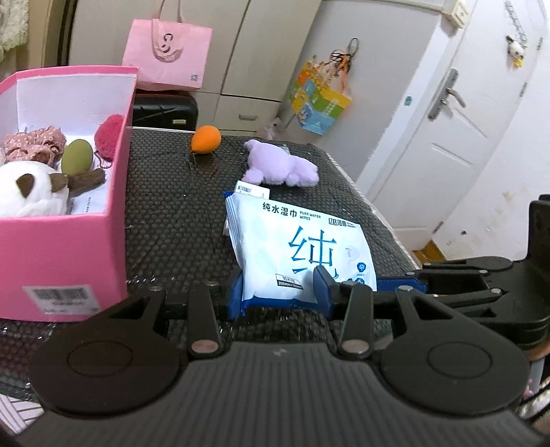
- range point (427, 71) to point (78, 292) (cm): 94
- point (444, 134) → point (409, 106) length (cm): 29
- point (427, 71) camera range (cm): 64
- measured depth of point (75, 128) (cm): 27
- camera-to-point (79, 76) distance (cm): 23
